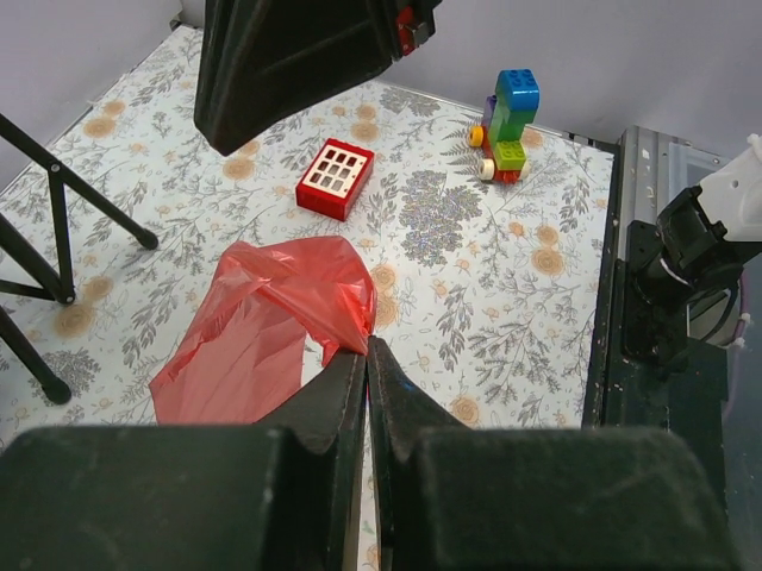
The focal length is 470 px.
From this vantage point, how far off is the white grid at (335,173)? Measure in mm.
568 mm
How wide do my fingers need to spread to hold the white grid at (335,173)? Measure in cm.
5.6 cm
